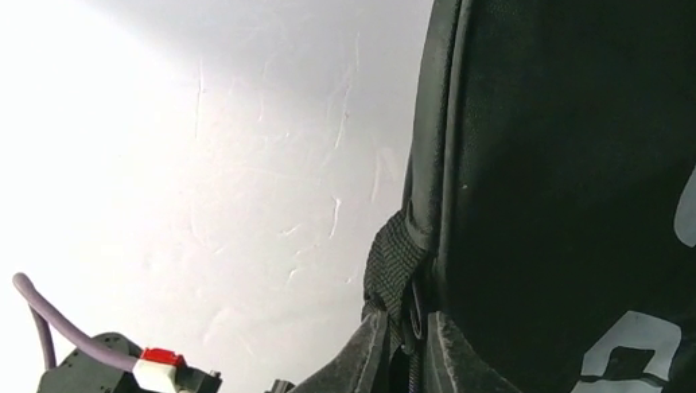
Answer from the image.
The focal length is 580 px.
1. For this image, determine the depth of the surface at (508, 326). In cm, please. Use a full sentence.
The surface at (508, 326) appears at a camera distance of 18.0 cm.
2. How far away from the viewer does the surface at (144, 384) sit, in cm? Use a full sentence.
The picture puts the surface at (144, 384) at a depth of 28.3 cm.
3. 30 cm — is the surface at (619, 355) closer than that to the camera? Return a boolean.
true
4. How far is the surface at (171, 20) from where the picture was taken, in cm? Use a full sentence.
Relative to the camera, the surface at (171, 20) sits at a depth of 80.4 cm.
